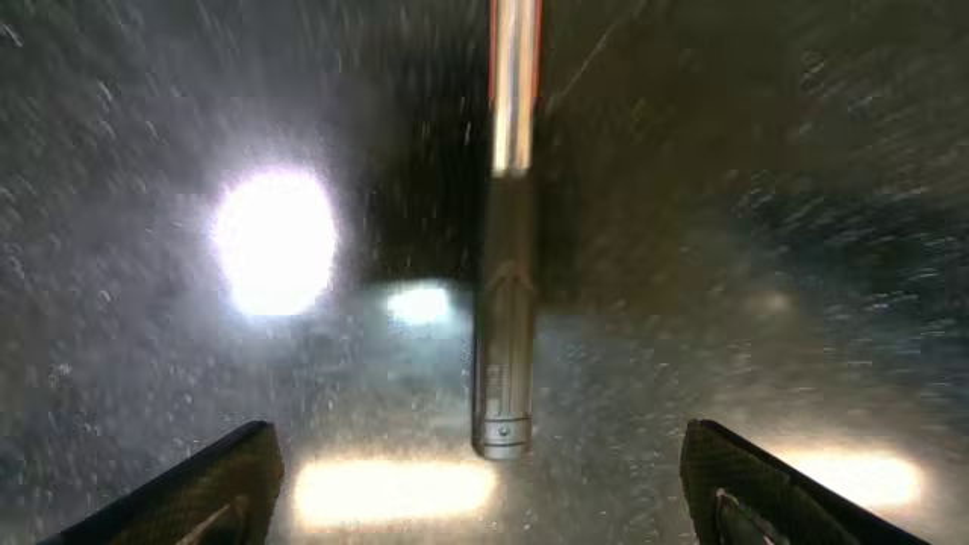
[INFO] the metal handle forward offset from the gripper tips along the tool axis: 8.0 centimeters.
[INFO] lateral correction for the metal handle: Right: 0.2 centimeters.
